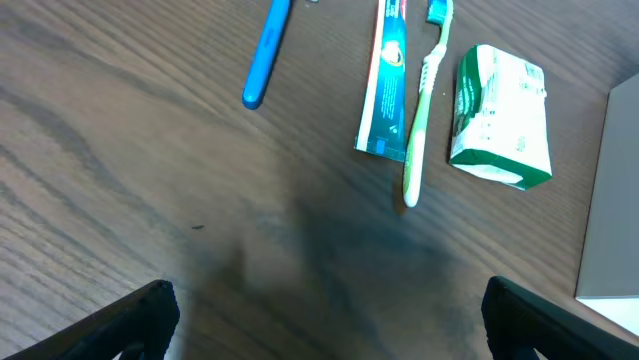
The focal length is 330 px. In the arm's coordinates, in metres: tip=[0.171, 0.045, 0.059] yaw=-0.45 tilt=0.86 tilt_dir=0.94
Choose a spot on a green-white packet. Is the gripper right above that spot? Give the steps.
Green-white packet: at (500, 138)
Going straight down, the gripper lands at: (289, 302)
Offset right in the picture ≈ 0.114 m
Offset up in the picture ≈ 0.088 m
Picture right, in the arm's axes = (cos(yaw), sin(yaw)) = (cos(-0.45), sin(-0.45)) = (0.900, -0.435)
Picture up, in the arm's axes = (-sin(yaw), cos(yaw)) = (0.435, 0.900)
Move = offset right * picture right + offset up * picture up = 0.114 * (0.900, -0.435) + 0.088 * (0.435, 0.900) = (0.141, 0.030) m
Goal = tip + move = (0.171, 0.045) + (0.141, 0.030) = (0.312, 0.075) m
Distance to move = sqrt(0.141^2 + 0.030^2) = 0.144 m
Lined up (within 0.02 m)? 0.144 >= 0.02, so no
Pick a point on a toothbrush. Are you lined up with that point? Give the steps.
Toothbrush: at (411, 174)
Going straight down, the gripper lands at: (289, 302)
Offset right in the picture ≈ 0.068 m
Offset up in the picture ≈ 0.072 m
Picture right, in the arm's axes = (cos(yaw), sin(yaw)) = (cos(-0.45), sin(-0.45)) = (0.900, -0.435)
Picture up, in the arm's axes = (-sin(yaw), cos(yaw)) = (0.435, 0.900)
Move = offset right * picture right + offset up * picture up = 0.068 * (0.900, -0.435) + 0.072 * (0.435, 0.900) = (0.093, 0.035) m
Goal = tip + move = (0.171, 0.045) + (0.093, 0.035) = (0.264, 0.080) m
Distance to move = sqrt(0.093^2 + 0.035^2) = 0.099 m
Lined up (within 0.02 m)? 0.099 >= 0.02, so no
